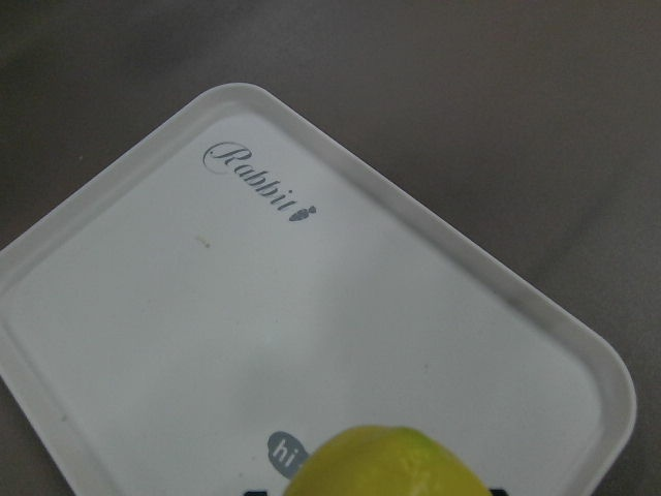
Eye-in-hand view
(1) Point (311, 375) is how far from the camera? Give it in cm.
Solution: 24.5 cm
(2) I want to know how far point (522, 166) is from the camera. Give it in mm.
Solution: 287 mm
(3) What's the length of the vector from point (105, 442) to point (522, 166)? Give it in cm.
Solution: 27.5 cm
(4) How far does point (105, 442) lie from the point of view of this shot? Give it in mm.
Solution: 240 mm
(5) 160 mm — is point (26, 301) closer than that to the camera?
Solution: no
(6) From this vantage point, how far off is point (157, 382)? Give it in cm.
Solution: 25.1 cm
